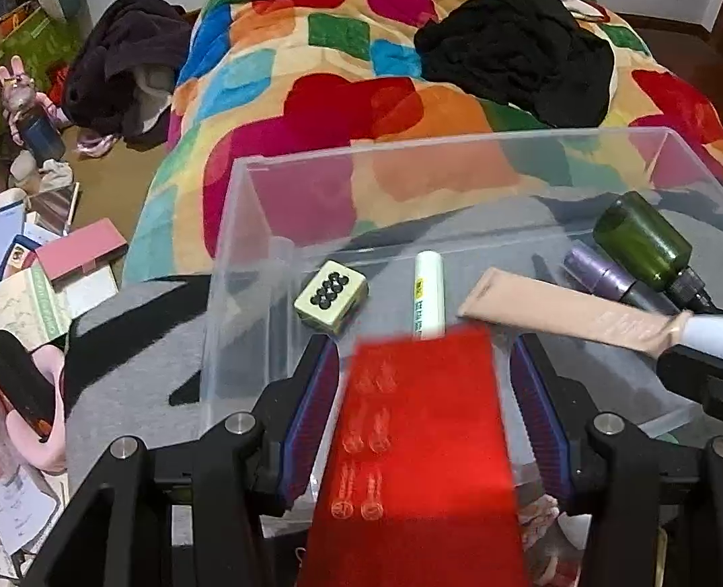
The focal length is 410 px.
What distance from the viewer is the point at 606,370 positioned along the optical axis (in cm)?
19.0

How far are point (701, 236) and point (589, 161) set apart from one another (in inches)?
3.29

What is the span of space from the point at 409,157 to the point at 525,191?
7.5cm

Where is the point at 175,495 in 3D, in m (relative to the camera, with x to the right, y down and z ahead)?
(-0.041, 0.044, 0.075)

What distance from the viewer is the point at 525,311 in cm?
18.4

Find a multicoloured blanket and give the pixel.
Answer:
(358,75)

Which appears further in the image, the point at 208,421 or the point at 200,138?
the point at 200,138

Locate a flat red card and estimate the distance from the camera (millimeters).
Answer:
(426, 479), 97 millimeters

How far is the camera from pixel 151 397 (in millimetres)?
204

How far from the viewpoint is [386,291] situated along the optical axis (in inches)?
9.17

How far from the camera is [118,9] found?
64.5 centimetres

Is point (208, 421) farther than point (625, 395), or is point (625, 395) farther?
point (625, 395)

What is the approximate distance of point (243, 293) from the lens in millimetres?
175

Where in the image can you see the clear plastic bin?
[559, 149]

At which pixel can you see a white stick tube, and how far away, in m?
(428,297), 0.214 m

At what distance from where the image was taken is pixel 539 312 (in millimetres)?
179

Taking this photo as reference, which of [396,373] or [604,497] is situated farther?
[396,373]

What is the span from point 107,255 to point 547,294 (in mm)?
635

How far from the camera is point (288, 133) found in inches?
15.44

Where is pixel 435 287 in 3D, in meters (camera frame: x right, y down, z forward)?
(0.039, -0.003, 0.216)

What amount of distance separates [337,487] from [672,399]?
18.6 centimetres
